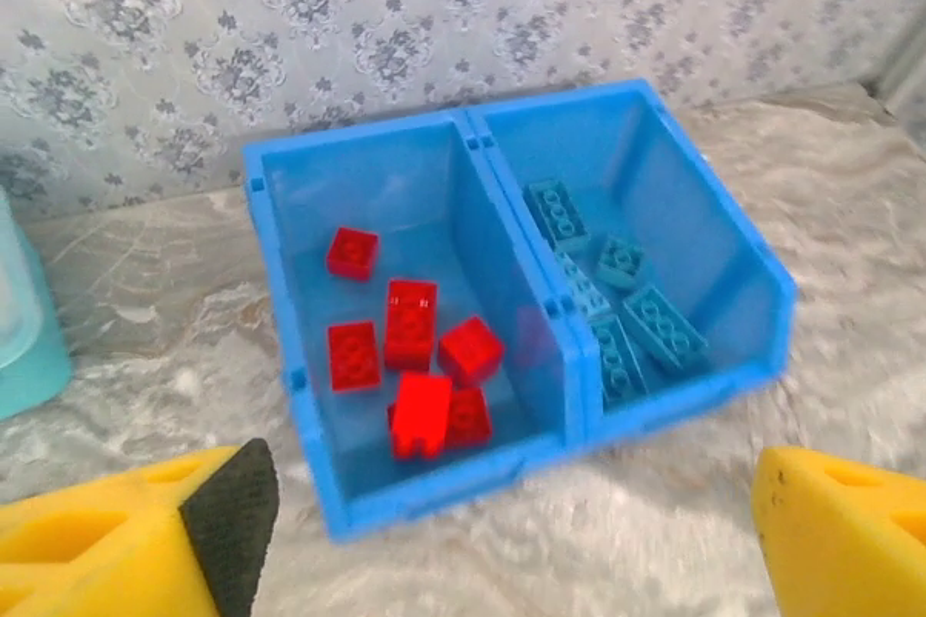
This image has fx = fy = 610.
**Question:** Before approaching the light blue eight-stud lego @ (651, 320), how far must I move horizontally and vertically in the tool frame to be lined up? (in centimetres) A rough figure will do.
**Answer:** right by 11, down by 17

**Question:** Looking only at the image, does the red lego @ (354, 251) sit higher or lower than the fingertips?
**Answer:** higher

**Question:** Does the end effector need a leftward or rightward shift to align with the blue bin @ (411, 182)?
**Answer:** left

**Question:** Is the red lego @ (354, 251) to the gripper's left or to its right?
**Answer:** left

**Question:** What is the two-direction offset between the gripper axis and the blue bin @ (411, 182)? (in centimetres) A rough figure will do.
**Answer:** left by 7, down by 8

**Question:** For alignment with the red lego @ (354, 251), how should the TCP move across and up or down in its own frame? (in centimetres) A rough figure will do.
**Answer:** left by 11, down by 12

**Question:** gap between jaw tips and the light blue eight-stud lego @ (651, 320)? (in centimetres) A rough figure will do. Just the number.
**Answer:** 38

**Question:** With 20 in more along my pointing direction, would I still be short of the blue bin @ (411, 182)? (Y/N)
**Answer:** N

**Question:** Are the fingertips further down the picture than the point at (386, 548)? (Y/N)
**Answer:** N

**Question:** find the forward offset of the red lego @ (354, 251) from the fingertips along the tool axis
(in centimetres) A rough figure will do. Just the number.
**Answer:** 34

